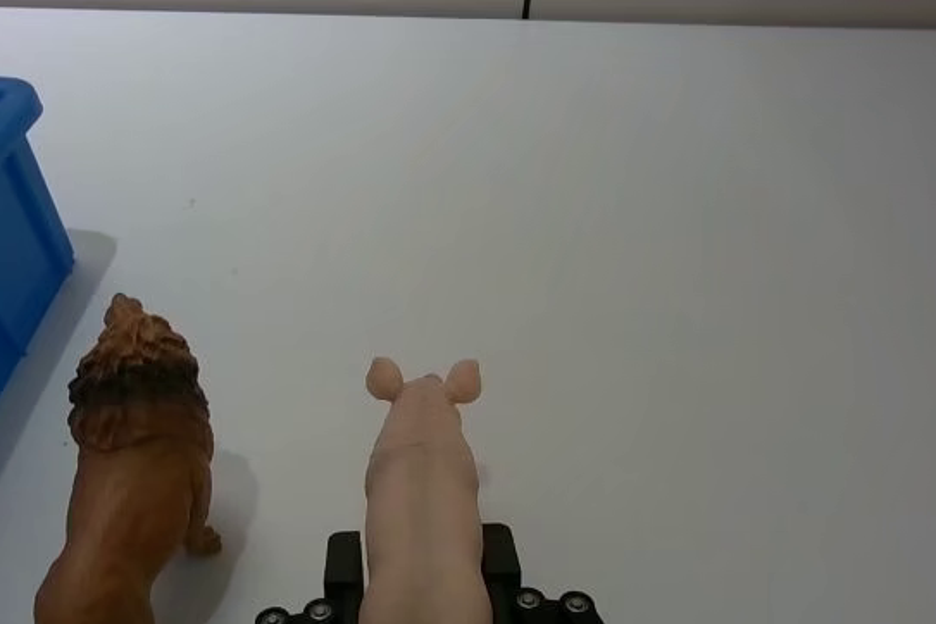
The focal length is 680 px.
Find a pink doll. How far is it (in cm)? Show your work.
Location: (421, 523)
Edges: (366, 524), (481, 524)
Size in the image = 481 − 366 = 115 px
Physical size ≈ 2.7 cm
Distance from the camera = focal length × physical size / size in the image = 680 × 2.7 / 115 = 16.0 cm
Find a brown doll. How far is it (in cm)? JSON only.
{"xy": [130, 516], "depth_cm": 15.4}
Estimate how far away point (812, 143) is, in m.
0.351
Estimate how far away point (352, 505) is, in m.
0.212
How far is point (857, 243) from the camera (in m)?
0.301
